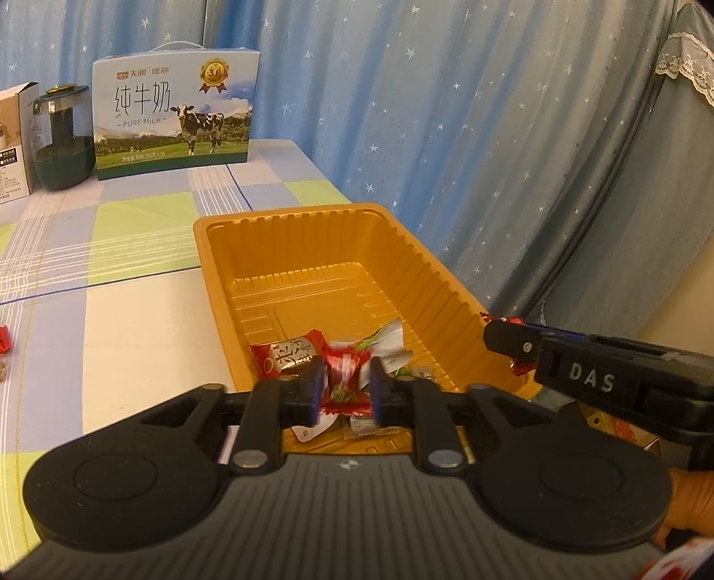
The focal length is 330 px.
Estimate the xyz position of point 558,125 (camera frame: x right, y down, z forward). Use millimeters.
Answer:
(610, -457, 749)

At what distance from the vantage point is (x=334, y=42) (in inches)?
23.28

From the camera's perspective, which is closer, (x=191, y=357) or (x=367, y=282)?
(x=191, y=357)

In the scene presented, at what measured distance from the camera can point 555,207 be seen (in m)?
0.984

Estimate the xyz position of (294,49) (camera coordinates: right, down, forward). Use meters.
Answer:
(-0.116, -0.505, 0.589)

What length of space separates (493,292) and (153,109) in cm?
112.2

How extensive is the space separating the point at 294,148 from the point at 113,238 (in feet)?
1.400

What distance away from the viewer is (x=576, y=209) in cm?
95.6

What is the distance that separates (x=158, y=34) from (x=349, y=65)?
1.391ft

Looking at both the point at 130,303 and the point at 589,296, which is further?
the point at 589,296

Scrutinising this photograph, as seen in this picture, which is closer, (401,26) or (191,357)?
(191,357)

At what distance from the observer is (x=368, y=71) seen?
2.141 feet

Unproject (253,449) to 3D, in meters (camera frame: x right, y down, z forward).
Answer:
(-0.020, 0.035, 0.063)

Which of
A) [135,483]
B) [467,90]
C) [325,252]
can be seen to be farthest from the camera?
[467,90]

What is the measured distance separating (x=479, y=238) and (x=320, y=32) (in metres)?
0.781

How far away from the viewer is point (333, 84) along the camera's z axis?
2.158 feet

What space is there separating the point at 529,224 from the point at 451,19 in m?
0.652

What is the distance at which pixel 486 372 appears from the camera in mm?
265

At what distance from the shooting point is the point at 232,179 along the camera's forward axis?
494 mm

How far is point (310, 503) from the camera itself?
0.048 metres

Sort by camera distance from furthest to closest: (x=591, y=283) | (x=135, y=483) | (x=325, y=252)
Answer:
(x=591, y=283), (x=325, y=252), (x=135, y=483)

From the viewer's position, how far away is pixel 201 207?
1.363ft

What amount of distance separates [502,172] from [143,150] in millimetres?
931
